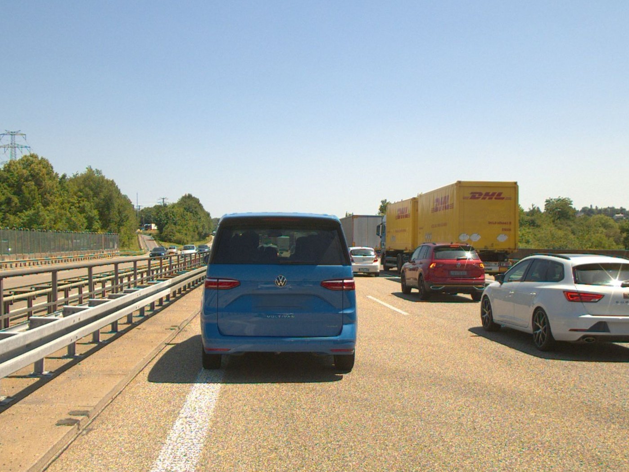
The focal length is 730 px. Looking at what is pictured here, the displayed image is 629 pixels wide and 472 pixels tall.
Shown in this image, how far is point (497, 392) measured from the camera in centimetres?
775

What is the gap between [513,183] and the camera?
2989 cm

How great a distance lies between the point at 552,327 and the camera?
431 inches

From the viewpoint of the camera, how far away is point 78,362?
342 inches

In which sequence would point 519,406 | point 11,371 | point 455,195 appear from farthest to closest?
point 455,195, point 519,406, point 11,371

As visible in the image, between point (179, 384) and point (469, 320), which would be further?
point (469, 320)

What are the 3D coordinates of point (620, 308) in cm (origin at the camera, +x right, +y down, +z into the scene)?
(430, 97, 1038)

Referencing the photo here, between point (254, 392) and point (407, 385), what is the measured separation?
1.68 meters

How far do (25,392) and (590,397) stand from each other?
568 cm

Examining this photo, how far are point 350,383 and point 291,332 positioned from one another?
34.2 inches

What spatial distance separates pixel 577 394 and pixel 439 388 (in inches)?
55.9

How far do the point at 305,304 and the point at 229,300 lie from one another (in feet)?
2.88

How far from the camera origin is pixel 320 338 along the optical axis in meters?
8.33

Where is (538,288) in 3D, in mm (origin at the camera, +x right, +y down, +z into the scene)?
(3521, 791, 11574)

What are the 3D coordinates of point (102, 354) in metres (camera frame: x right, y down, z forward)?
(-2.77, 1.48, 9.41)

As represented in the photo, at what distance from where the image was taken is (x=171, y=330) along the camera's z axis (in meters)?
12.2

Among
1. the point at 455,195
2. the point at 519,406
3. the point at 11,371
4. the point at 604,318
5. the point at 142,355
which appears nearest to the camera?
the point at 11,371

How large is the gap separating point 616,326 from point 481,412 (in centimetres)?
436

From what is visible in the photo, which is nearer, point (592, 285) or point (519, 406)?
point (519, 406)

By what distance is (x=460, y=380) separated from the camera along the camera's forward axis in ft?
27.5

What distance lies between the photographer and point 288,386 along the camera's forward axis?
785cm

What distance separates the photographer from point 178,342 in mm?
11278

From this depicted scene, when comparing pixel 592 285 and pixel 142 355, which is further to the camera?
pixel 592 285
